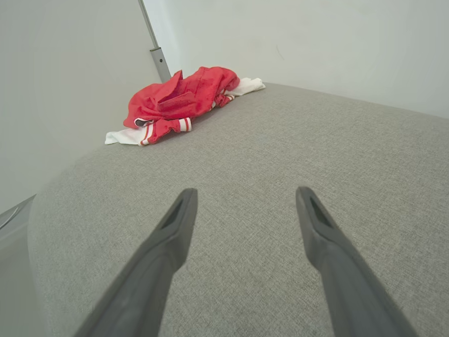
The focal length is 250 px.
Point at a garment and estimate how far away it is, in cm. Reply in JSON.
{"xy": [180, 99], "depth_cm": 36.9}
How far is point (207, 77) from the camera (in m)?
0.43
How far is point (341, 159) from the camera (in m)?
0.26
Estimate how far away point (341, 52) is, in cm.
52.9
